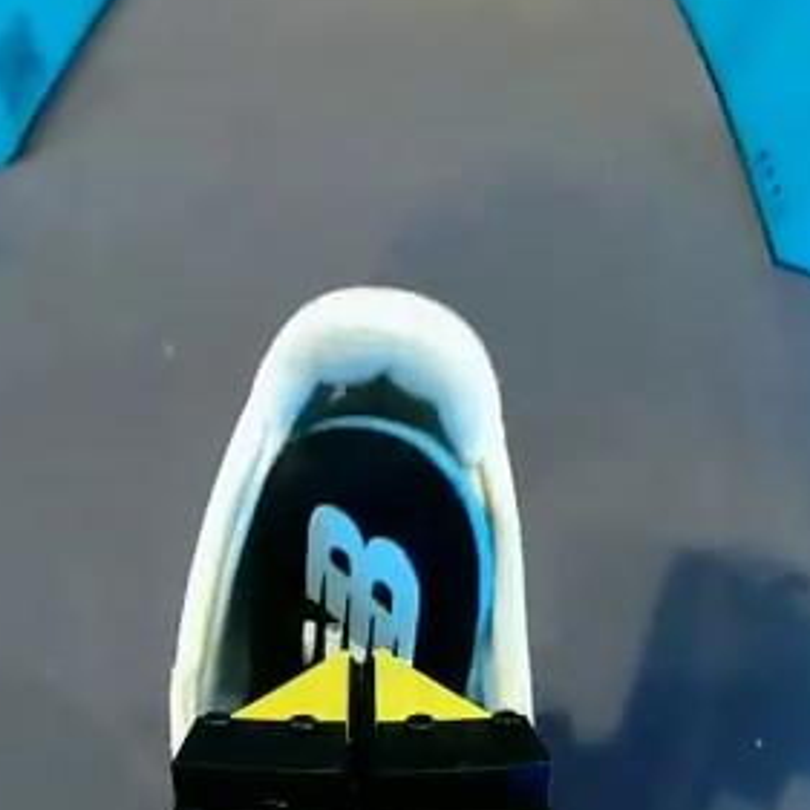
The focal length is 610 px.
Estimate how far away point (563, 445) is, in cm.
22.9
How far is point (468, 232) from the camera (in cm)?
25.5
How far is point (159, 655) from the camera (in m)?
0.197
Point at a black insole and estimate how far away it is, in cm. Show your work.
Position in the image: (358, 471)
Endpoints: (240, 562), (482, 562)
Size in the image = 482 - 240 = 242 px
True size ≈ 5.3 cm
Distance = focal length * true size / size in the image = 610 * 5.3 / 242 = 13.4 cm
